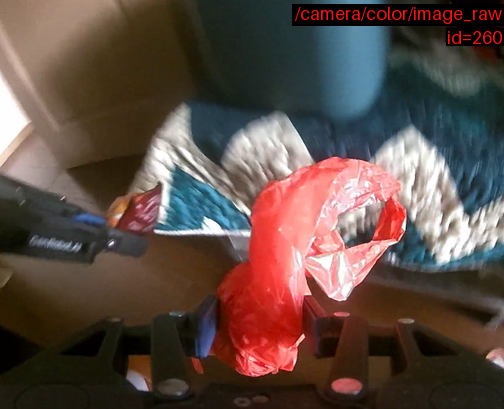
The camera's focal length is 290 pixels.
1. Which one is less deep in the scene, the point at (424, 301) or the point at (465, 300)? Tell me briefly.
The point at (465, 300), by the look of it.
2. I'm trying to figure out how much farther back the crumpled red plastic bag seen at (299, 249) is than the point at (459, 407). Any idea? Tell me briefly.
It's 3.3 inches deeper.
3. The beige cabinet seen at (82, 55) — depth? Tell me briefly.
I'd estimate 28.0 inches.
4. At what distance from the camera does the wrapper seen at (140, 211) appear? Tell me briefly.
I'd estimate 8.3 inches.
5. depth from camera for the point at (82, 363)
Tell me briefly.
Depth: 2.2 inches.
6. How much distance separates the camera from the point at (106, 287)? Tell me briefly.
I'd say 27.4 inches.
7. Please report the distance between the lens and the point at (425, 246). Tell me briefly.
It's about 12.0 inches away.
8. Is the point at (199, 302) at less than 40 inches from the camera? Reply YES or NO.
YES.
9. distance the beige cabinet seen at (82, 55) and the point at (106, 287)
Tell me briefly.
Estimated: 27.6 inches.
